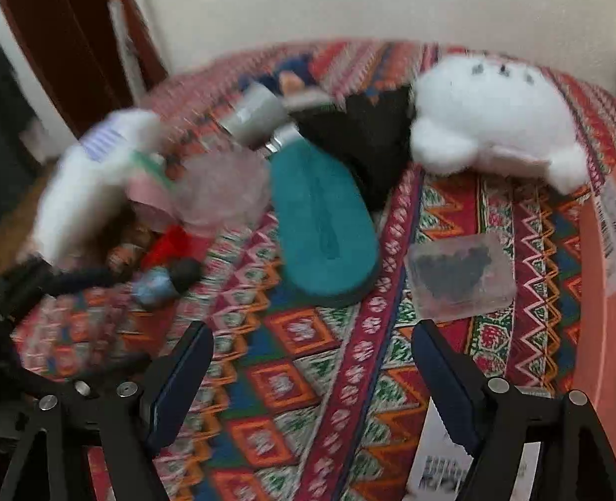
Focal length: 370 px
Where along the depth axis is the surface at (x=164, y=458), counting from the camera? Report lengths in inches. Maybe 6.5 in.
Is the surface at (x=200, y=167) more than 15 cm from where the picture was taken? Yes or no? yes
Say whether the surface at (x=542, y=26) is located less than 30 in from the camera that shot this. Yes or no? yes
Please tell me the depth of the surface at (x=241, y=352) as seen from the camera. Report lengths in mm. That's 196 mm.
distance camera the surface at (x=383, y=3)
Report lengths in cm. Around 45.6 cm.
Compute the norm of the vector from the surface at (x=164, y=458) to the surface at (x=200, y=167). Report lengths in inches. That's roughly 10.6 in.
